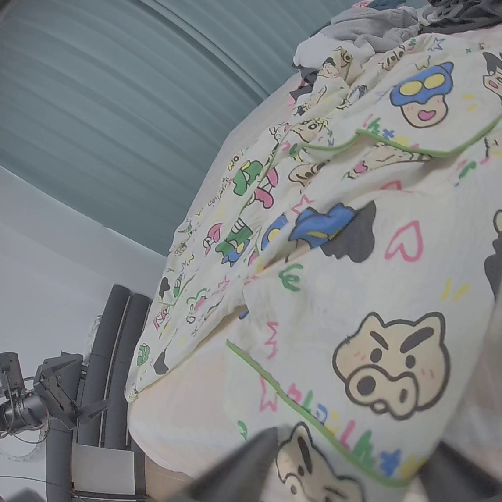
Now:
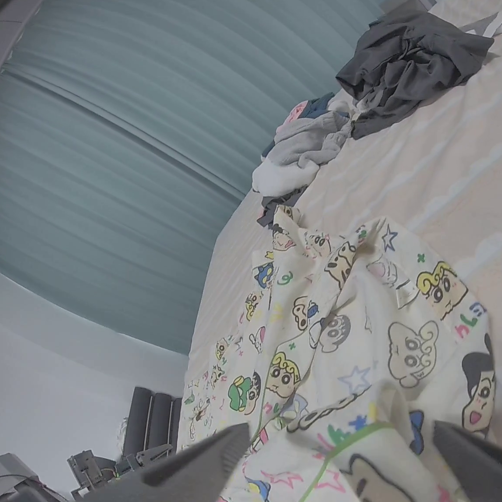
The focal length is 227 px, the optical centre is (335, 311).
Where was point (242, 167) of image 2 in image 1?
[275, 68]
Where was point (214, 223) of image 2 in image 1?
[229, 122]
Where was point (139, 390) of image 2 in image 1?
[117, 288]
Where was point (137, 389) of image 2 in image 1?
[116, 286]
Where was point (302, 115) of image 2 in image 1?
[367, 6]
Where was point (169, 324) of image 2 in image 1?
[160, 225]
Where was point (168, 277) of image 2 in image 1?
[167, 173]
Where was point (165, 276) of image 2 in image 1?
[165, 171]
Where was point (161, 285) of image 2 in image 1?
[159, 181]
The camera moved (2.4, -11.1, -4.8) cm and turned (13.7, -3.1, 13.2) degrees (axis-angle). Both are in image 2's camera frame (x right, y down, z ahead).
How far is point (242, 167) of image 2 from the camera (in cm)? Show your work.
Match in image 1: (275, 68)
Lens distortion: too large to triangulate
Depth by eye ~ 123.6 cm
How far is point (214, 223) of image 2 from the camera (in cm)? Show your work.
Match in image 1: (229, 122)
Lens distortion: too large to triangulate
Depth by eye ~ 142.3 cm
